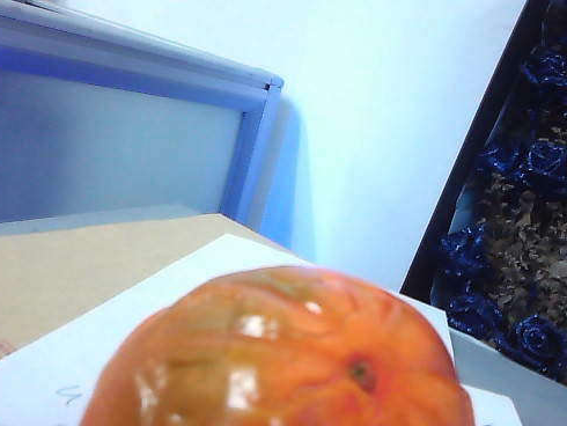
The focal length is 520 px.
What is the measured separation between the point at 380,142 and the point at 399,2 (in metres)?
0.166

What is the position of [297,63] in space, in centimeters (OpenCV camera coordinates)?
(2.0, -20.1, 71.4)

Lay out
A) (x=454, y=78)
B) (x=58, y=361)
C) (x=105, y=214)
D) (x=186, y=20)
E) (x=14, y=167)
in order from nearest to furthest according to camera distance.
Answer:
1. (x=58, y=361)
2. (x=105, y=214)
3. (x=14, y=167)
4. (x=454, y=78)
5. (x=186, y=20)

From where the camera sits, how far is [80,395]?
0.169m

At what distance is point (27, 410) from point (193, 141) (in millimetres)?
472

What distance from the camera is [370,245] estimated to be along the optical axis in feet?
2.196

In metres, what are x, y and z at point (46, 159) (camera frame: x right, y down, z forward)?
(-0.201, -0.046, 0.471)

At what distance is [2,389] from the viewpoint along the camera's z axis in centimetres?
16.4

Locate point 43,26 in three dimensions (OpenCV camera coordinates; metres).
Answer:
(-0.177, -0.139, 0.412)

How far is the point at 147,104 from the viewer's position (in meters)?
0.532

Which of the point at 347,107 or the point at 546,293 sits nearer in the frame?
the point at 546,293

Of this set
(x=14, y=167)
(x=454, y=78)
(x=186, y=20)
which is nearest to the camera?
(x=14, y=167)

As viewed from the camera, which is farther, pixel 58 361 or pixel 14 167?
pixel 14 167

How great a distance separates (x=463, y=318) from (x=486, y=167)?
0.140 meters

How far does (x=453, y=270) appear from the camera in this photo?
46.0 cm

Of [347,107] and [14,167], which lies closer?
[14,167]

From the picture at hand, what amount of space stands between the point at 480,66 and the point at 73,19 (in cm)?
41.4

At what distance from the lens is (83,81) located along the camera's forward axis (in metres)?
0.463

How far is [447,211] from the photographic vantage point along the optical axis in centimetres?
47.4

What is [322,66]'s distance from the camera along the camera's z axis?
694mm

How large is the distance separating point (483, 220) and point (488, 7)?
26.5cm

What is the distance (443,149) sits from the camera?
61.1cm

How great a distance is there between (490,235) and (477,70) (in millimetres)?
225
